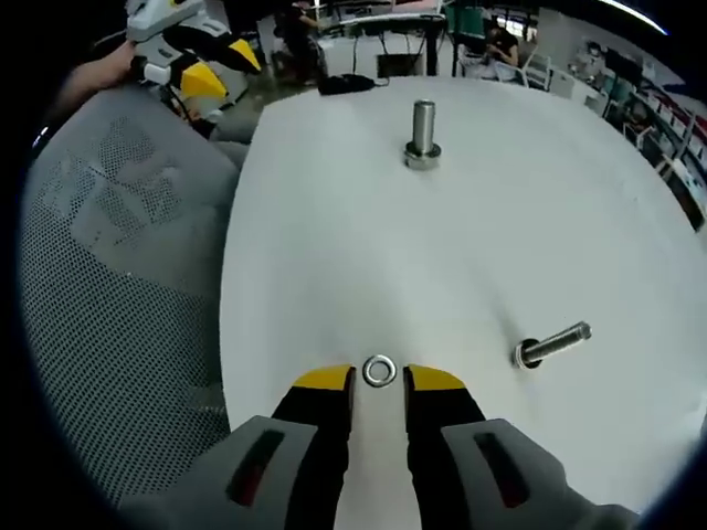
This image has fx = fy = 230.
Q: What's the actual width across the washer at (378, 371)?
A: 1.9 cm.
Q: How far is the washer at (378, 371) from where the picture was taken?
A: 12.1 cm.
